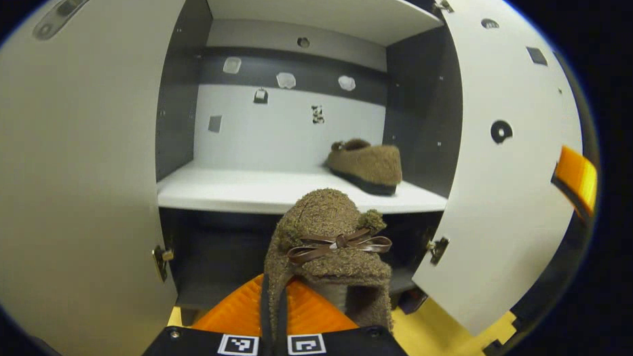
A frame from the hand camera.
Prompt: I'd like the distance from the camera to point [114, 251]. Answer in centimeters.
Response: 10.6cm

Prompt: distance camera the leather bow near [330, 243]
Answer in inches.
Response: 5.5in

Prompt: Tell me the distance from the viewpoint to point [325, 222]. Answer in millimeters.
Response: 161mm

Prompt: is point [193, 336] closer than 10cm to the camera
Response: yes

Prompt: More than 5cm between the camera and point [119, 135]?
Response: yes

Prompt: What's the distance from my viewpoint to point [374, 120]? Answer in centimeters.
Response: 54.9cm

